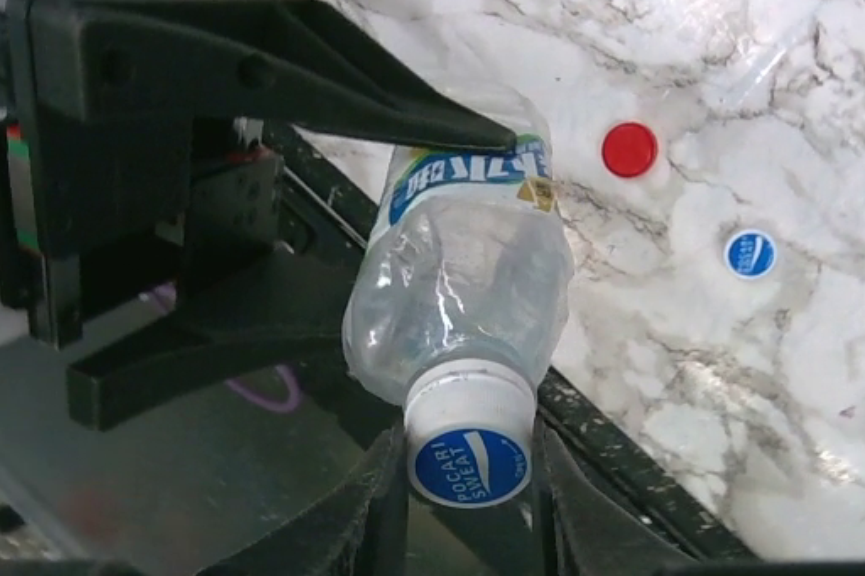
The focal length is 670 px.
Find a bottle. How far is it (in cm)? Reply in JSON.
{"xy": [456, 311], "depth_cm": 16.3}
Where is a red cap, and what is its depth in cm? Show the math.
Position in the image: (629, 146)
Opposite edges: (602, 149), (658, 149)
Size in pixels = 658 - 602 = 56 px
Physical size ≈ 3.2 cm
Distance = focal length × physical size / size in pixels = 670 × 3.2 / 56 = 38.3 cm
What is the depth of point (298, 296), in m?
0.23
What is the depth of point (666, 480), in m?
0.46
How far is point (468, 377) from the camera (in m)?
0.15
